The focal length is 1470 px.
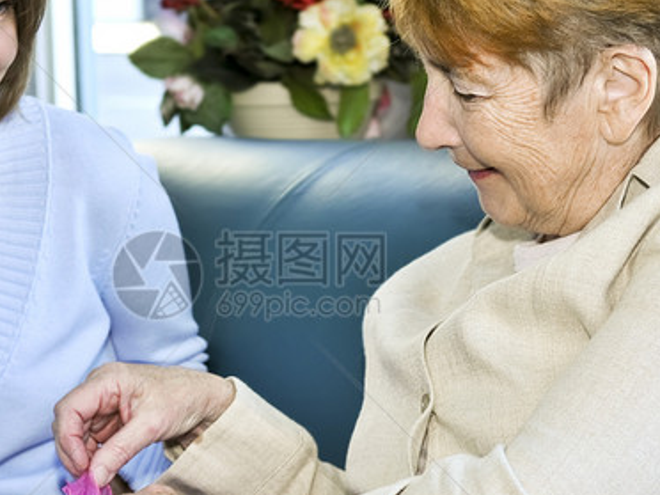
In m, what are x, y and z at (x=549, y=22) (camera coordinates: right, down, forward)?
(0.16, -0.17, 1.10)

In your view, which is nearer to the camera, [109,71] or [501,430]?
[501,430]

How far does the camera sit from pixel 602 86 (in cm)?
114

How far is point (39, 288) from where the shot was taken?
148 cm

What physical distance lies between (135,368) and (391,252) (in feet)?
1.35

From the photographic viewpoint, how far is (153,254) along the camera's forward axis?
1.59 metres

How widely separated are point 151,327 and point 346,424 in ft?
0.80

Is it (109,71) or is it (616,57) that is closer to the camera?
(616,57)

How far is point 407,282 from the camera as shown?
1.38 meters

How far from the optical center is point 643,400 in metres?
0.96

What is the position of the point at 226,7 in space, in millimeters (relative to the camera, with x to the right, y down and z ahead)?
(-142, -326, 1996)

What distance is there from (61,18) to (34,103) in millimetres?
1281

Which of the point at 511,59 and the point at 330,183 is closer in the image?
the point at 511,59

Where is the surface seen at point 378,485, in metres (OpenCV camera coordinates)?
(0.04, 0.21, 1.28)

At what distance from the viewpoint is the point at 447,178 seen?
5.40ft

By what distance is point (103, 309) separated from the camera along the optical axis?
1542 millimetres

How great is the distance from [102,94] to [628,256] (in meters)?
1.98

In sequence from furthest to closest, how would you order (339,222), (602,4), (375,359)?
(339,222), (375,359), (602,4)

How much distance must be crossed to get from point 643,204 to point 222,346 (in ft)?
2.45

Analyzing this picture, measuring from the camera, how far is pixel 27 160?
5.08ft

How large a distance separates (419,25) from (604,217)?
21 centimetres

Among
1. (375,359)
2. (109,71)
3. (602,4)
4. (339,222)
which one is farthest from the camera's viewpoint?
(109,71)

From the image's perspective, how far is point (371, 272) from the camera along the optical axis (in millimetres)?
1633
